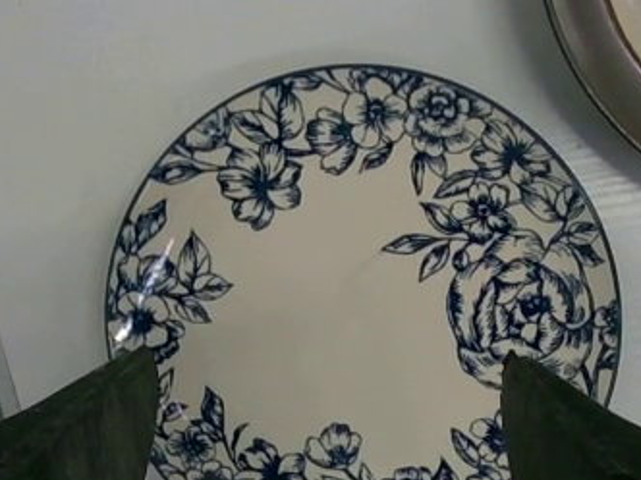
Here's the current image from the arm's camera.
Q1. What depth does the camera see the spot at pixel (x=439, y=126) at?
1. 32 cm 2. 114 cm 3. 60 cm 4. 217 cm
A1. 1. 32 cm

Q2. So how much further back is the spot at pixel (x=74, y=238) than the spot at pixel (x=589, y=411), then?
1. 50 cm 2. 71 cm 3. 35 cm 4. 25 cm
A2. 4. 25 cm

Q3. Give the depth of the spot at pixel (x=360, y=101) relative to the camera.
1. 32 cm 2. 22 cm
A3. 1. 32 cm

Q4. What's the camera depth reading for the spot at pixel (x=55, y=128)?
1. 76 cm 2. 35 cm 3. 16 cm 4. 8 cm
A4. 2. 35 cm

Q5. Where along the depth axis is the spot at pixel (x=408, y=369), counting from the camera?
1. 33 cm 2. 122 cm 3. 64 cm 4. 233 cm
A5. 1. 33 cm

Q6. I'd like the distance from the camera to the spot at pixel (x=51, y=2).
1. 52 cm 2. 35 cm
A6. 2. 35 cm

Q7. distance the spot at pixel (x=408, y=369) and the spot at pixel (x=74, y=238)
1. 25 cm 2. 11 cm 3. 16 cm 4. 39 cm
A7. 3. 16 cm

